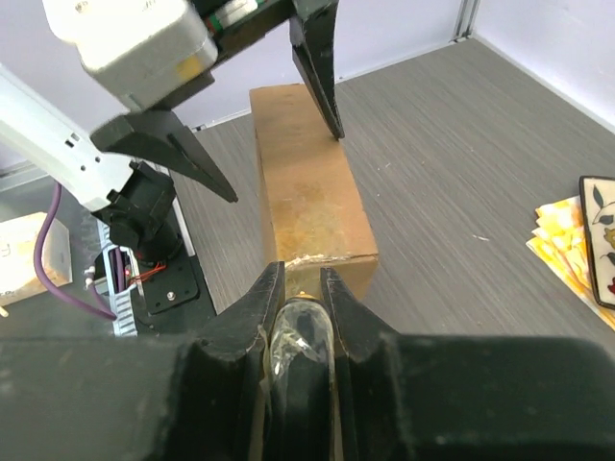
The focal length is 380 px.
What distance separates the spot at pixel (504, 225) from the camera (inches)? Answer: Approximately 21.3 in.
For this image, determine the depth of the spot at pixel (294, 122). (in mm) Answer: It's roughly 297 mm from the lens.
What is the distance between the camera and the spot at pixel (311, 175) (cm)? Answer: About 26.5 cm from the camera.
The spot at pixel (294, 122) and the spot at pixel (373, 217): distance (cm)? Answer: Estimated: 29.5 cm.
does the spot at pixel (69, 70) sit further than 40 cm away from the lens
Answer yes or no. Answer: Yes
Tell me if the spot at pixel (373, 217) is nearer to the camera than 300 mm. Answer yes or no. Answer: No
